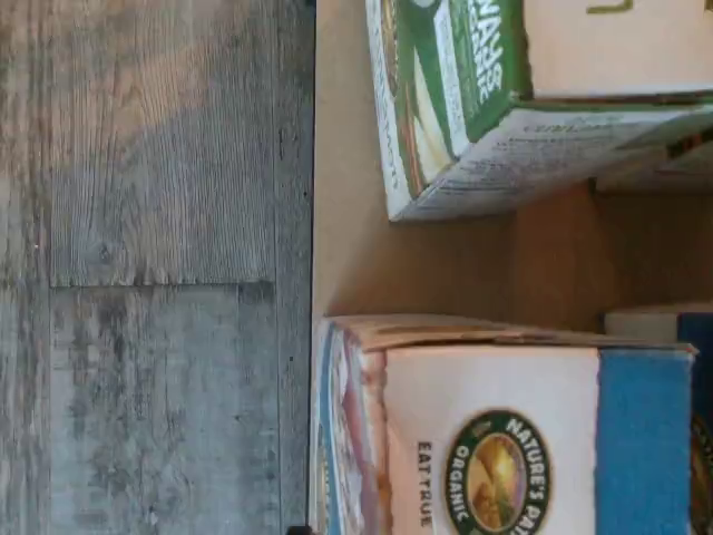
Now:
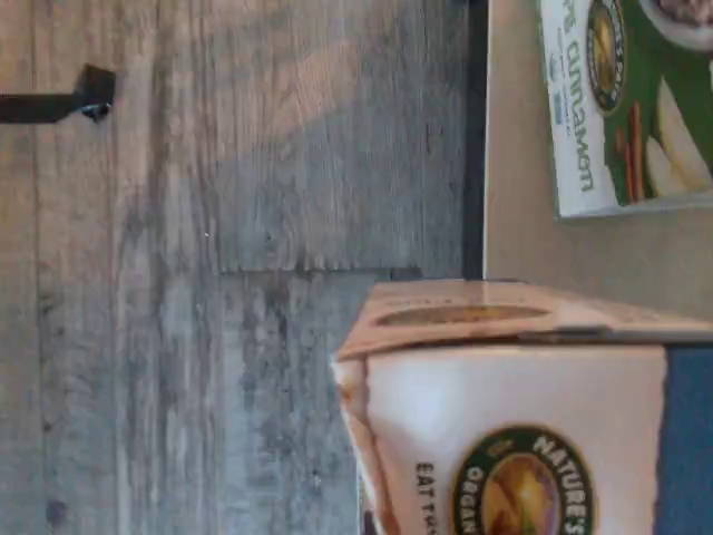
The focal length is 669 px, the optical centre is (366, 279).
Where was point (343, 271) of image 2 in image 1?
[188, 286]
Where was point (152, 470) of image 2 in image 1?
out of view
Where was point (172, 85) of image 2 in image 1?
[6, 88]
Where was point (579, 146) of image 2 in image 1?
[388, 140]
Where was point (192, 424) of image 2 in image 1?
[15, 454]
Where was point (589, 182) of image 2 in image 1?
[396, 177]
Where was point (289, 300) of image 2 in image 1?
[126, 317]
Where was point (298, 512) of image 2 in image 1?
out of view
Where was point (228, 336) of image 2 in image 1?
[57, 356]
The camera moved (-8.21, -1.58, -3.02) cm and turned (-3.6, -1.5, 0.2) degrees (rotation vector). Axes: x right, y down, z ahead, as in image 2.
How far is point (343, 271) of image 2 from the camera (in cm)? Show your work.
In image 1: (188, 286)
Lens distortion: small
With the camera's turn undone = (188, 286) rotated by (3.6, 1.5, -0.2) degrees = (206, 245)
Shift in x = 206 - 343 = -137 px
Pixels from centre = 206 - 366 = -160 px
Depth = (focal length · move right - pixels from centre · move ahead) / shift = (669 · (-8.21) - (-160) · (-3.02)) / (-137) = (-5492.49 - 483.2) / (-137) = -5975.69 / (-137) = 43.6 cm
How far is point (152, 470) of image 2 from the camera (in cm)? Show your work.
In image 1: out of view, so can't triangulate
Depth by eye ≈ 43.9 cm
